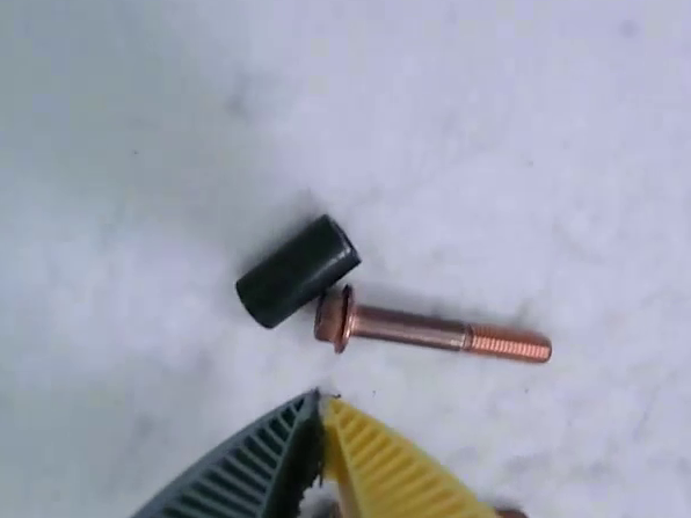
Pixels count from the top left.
Is the loose sleeve located at (x=297, y=270) less than 18 cm out from the lens?
1. Yes 2. No
1
Distance, point (x=459, y=338) to the loose sleeve located at (x=297, y=270)?
1. 16 cm 2. 28 cm 3. 9 cm 4. 5 cm
4
How far is point (x=459, y=338) from me, looking through this camera?
1. 22 cm 2. 10 cm 3. 15 cm 4. 7 cm
3
Is point (x=102, y=7) nearer than 7.9 cm to the camera or not?
1. Yes 2. No
2
Estimate the true distance between point (x=102, y=7) and point (x=241, y=143).
1. 6 cm 2. 4 cm
2
Give me the range from the camera to point (x=273, y=151).
1. 31 cm 2. 20 cm 3. 13 cm
3
